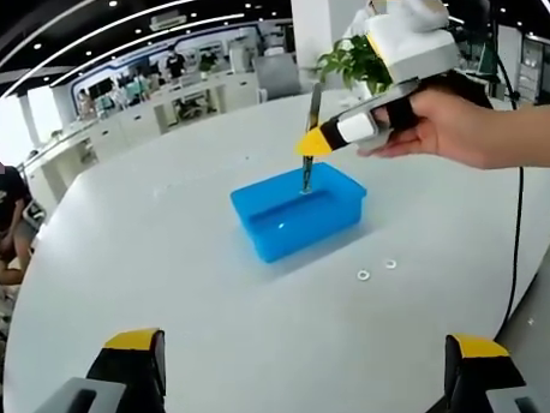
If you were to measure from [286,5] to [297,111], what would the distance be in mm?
5345

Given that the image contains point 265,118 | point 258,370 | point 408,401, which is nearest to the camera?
point 408,401

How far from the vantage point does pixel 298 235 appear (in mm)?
319

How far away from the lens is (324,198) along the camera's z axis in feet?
1.376

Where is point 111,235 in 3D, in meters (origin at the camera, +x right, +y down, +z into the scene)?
(-0.344, 0.059, 0.444)

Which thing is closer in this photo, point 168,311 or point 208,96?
point 168,311

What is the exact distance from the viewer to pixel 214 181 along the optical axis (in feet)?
1.767

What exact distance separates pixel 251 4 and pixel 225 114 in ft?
16.485

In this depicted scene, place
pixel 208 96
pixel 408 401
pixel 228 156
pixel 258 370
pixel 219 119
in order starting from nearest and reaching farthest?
pixel 408 401 → pixel 258 370 → pixel 228 156 → pixel 219 119 → pixel 208 96

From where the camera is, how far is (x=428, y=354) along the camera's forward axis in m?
0.182

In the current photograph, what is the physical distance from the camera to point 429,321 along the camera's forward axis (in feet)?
0.692

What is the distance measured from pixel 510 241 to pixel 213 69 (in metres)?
5.202

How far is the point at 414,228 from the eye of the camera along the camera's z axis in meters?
0.326

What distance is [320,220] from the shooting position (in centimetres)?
32.2

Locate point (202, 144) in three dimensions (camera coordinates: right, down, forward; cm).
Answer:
(-23.3, -19.4, 76.2)

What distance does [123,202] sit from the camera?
0.553 meters

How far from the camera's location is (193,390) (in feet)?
0.647

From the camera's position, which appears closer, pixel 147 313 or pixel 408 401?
pixel 408 401

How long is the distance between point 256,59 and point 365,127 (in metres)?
2.485

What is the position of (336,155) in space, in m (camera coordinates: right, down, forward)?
(0.138, -0.116, 0.549)

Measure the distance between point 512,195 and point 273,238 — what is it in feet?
1.549

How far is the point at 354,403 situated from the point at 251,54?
3.483 m

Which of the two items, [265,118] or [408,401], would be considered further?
[265,118]
